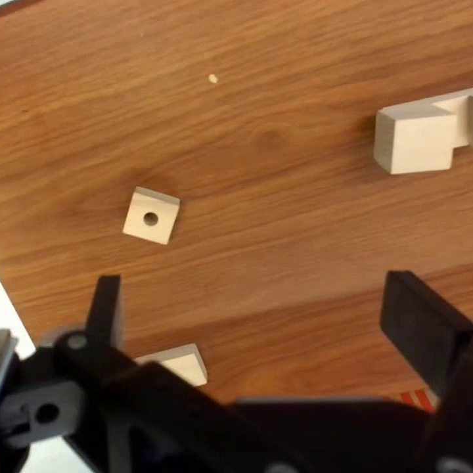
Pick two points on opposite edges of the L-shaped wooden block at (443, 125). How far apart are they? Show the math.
Physical size ≈ 3.7 cm
Edge pixels: (437, 96), (451, 161)
Apparent size = sqrt((451 - 437)^2 + (161 - 96)^2) = 66 px
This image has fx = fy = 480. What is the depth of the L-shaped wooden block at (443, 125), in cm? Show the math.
Distance from the camera = focal length * physical size / apparent size = 480 * 3.7 / 66 = 26.9 cm
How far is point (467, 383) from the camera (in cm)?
9.3
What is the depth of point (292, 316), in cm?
34.7
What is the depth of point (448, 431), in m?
0.078
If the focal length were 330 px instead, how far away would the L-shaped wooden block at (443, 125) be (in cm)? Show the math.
Distance from the camera = focal length * physical size / apparent size = 330 * 3.7 / 66 = 18.5 cm
